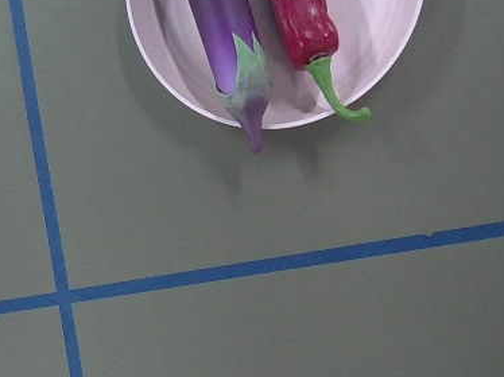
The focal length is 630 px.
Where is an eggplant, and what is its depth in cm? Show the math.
Pixel: (214, 0)
Endpoints: (199, 29), (252, 15)
Apparent size = √((252 − 199)² + (29 − 15)²) = 55 px
Real size ≈ 3.5 cm
Distance = focal length × real size ÷ apparent size = 630 × 3.5 ÷ 55 = 40.1 cm
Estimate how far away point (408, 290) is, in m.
0.425
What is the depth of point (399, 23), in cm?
40.8
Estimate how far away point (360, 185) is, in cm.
42.9
